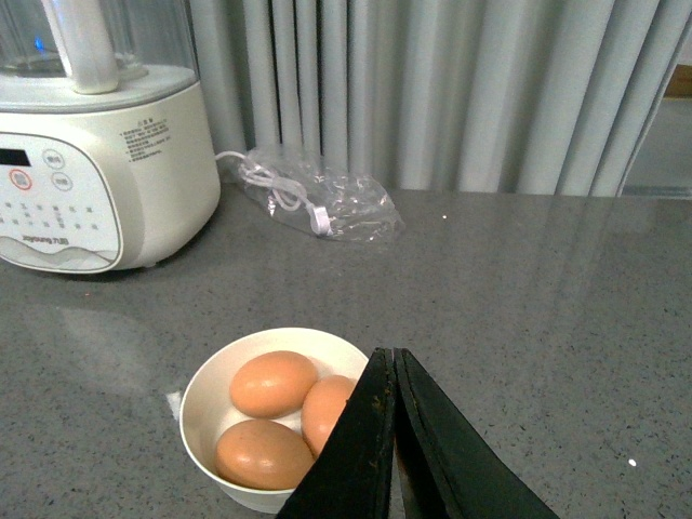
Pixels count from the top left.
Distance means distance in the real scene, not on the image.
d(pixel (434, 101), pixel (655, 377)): 422 mm
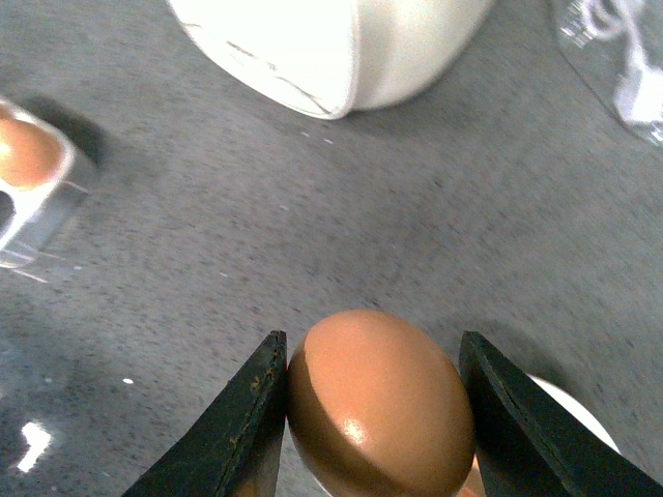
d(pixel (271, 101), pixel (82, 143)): 154 mm
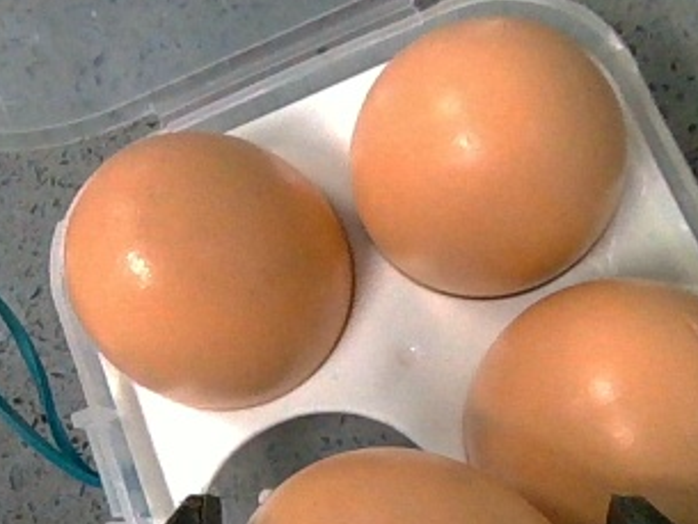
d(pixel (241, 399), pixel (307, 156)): 47 mm
